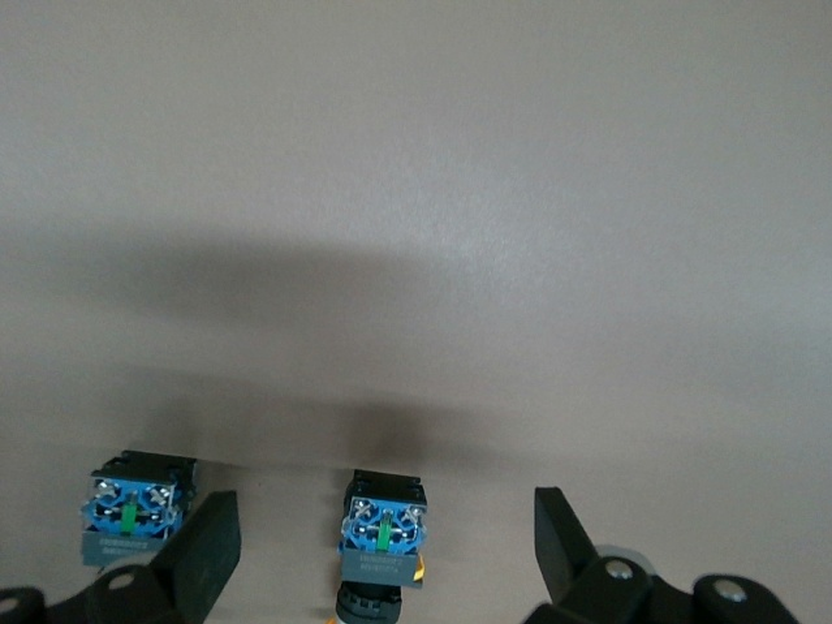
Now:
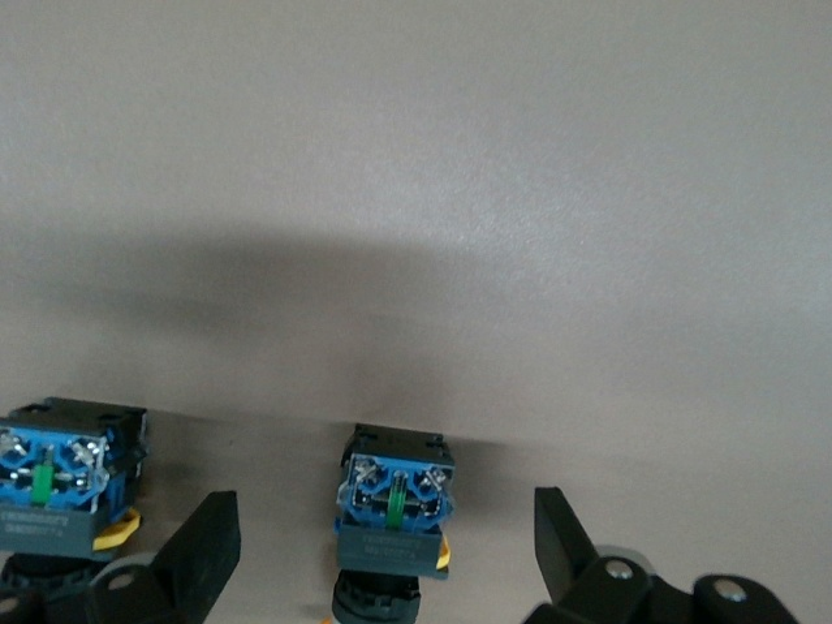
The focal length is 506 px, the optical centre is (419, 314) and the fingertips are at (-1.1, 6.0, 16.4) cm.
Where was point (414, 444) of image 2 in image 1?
[398, 488]
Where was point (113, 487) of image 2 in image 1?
[177, 520]
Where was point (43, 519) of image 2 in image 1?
[129, 544]
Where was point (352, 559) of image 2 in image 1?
[351, 573]
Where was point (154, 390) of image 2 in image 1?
[201, 441]
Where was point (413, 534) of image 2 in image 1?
[396, 555]
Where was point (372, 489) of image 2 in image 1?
[367, 522]
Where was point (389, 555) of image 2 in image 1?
[379, 570]
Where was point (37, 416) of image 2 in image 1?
[121, 467]
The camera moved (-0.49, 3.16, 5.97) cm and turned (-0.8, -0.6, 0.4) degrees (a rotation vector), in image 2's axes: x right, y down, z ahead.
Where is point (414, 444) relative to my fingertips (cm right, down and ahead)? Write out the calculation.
Same point in image 1: (398, 488)
Lens distortion: small
With the camera's turn undone = (398, 488) rotated by (0.8, 0.6, -0.4) degrees = (405, 480)
Disparity in y = 480 - 444 = 36 px
Pixels from centre = 480 - 314 = 166 px
Depth = (focal length * move down - pixels from centre * move ahead) / disparity = (506 * 3.16 - 166 * 5.97) / 36 = (1598.96 - 991.02) / 36 = 607.94 / 36 = 16.9 cm
Right of the camera = (x - centre x) * depth / focal length = (414 - 419) * 16.9 / 506 = -0.2 cm
Down from the camera = (y - centre y) * depth / focal length = (444 - 314) * 16.9 / 506 = 4.3 cm
From the fingertips = (right, down, depth) - fingertips = (-0.2, 4.3, 16.9) - (-1.1, 6.0, 16.4) = (0.9, -1.7, 0.5) cm
If I closed now, would that point be between the fingertips? maybe
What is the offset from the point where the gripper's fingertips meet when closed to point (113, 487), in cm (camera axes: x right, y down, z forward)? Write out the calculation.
Same point in image 1: (177, 520)
Lens distortion: small
With the camera's turn undone = (177, 520) rotated by (0.8, 0.6, -0.4) degrees = (186, 512)
Disparity in x = 186 - 113 = 73 px
Pixels from centre = 186 - 419 = -233 px
Depth = (focal length * move right - pixels from centre * move ahead) / disparity = (506 * (-0.49) - (-233) * 5.97) / 73 = (-247.94 - (-1391.01)) / 73 = 1143.07 / 73 = 15.7 cm
Right of the camera ~ -9.7 cm
Down from the camera ~ 5.4 cm
From the fingertips = (right, down, depth) - fingertips = (-9.7, 5.4, 15.7) - (-1.1, 6.0, 16.4) = (-8.6, -0.6, -0.7) cm
If I closed now, would that point be between the fingertips? no
